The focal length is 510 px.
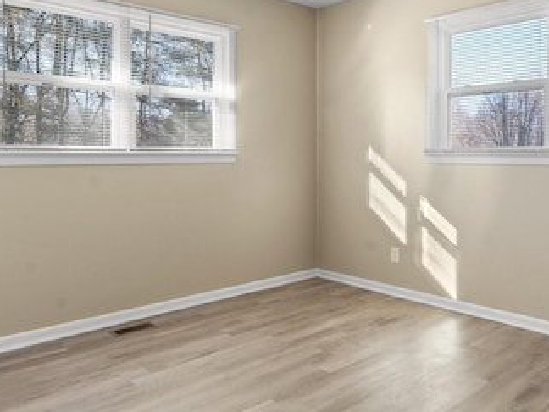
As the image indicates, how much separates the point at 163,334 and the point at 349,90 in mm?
2648

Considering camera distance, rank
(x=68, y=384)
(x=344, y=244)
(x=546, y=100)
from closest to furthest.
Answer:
(x=68, y=384) → (x=546, y=100) → (x=344, y=244)

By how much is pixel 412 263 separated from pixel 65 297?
8.66ft

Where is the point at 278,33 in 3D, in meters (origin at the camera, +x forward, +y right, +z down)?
(4.56, 0.04, -1.59)

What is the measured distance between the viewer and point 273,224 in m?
4.70

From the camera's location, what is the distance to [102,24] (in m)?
3.51

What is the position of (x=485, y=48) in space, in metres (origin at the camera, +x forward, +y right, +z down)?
(3.71, 1.59, -1.19)

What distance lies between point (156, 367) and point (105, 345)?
1.72 feet

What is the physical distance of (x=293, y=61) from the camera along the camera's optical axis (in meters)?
4.70

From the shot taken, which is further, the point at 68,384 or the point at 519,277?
the point at 519,277

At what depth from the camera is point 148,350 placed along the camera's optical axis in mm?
3257

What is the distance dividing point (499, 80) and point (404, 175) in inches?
42.1

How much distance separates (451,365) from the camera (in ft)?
9.80

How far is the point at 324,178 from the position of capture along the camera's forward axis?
4.97 m

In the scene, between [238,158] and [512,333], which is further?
[238,158]

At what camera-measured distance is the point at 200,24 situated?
157 inches

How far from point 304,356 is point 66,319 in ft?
5.23

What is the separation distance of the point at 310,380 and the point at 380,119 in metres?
2.44

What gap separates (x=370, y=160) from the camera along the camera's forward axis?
4556 millimetres

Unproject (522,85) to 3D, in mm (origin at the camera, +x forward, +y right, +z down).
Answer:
(3514, 1757, -855)

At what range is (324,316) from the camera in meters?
3.88

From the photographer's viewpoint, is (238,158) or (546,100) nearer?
(546,100)

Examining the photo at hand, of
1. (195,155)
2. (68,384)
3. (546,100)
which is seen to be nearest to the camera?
(68,384)
